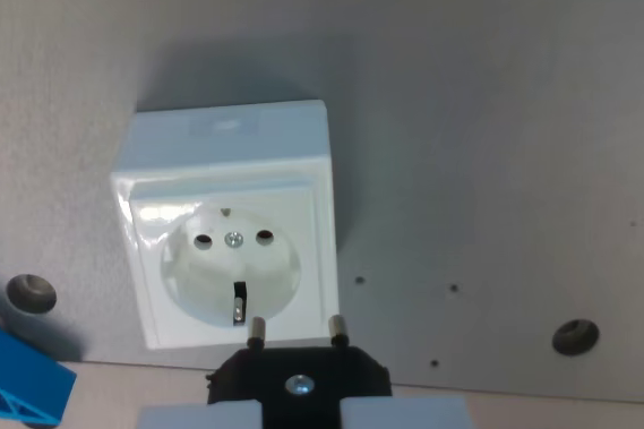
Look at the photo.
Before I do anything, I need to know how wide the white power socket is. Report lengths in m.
0.059 m.

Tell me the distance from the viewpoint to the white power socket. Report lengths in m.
0.186 m.

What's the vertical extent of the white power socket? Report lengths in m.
0.051 m.

